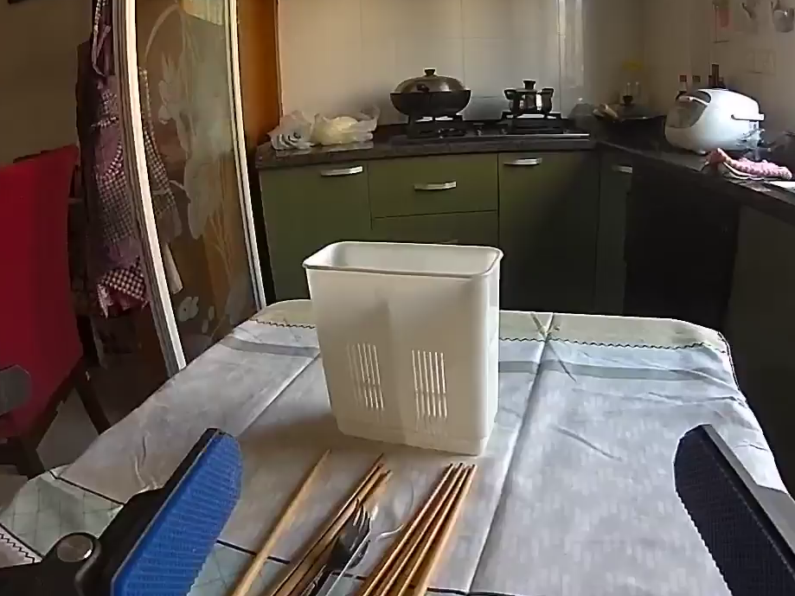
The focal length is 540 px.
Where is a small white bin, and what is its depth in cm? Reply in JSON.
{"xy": [405, 314], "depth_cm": 37.6}
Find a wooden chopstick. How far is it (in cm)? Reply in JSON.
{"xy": [299, 494], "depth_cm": 36.9}
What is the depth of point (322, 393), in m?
0.51
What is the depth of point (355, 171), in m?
1.84
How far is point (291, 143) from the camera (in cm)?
195.7
